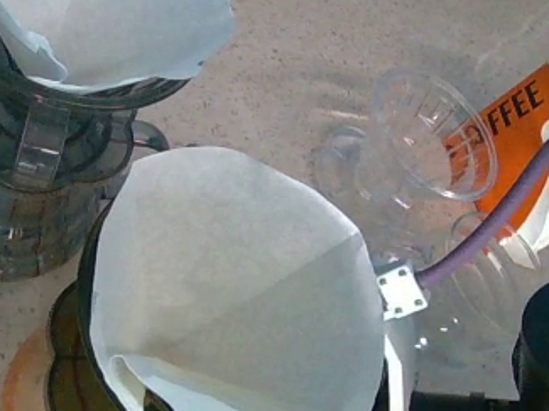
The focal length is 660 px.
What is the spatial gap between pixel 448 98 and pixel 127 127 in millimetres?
400

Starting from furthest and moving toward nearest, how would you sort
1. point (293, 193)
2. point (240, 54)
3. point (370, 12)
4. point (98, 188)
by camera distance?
point (370, 12) → point (240, 54) → point (98, 188) → point (293, 193)

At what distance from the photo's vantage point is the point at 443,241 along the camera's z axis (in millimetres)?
537

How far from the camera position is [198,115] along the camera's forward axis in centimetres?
46.7

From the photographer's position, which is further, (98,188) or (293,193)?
(98,188)

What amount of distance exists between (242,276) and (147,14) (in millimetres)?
110

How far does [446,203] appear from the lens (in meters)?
0.56

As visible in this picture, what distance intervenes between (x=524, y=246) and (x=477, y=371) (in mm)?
125

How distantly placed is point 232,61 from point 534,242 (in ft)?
0.94

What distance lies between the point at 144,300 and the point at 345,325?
0.08 metres

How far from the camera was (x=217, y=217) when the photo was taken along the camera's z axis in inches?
9.16

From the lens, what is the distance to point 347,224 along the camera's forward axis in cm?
23.6

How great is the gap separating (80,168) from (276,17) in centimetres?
32.1

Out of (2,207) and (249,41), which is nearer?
(2,207)

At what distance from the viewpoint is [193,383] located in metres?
0.24

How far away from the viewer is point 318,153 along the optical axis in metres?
0.51

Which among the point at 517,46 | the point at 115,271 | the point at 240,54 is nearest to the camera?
the point at 115,271

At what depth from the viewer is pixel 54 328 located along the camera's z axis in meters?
0.26

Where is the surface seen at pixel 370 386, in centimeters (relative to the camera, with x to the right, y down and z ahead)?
(3.0, 5.7, 21.2)

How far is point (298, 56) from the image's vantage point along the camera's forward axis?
552mm

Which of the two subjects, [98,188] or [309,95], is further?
[309,95]

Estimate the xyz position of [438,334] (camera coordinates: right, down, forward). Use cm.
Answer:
(11.7, 9.2, 48.8)

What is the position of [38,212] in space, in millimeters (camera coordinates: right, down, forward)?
(-112, 3, 304)
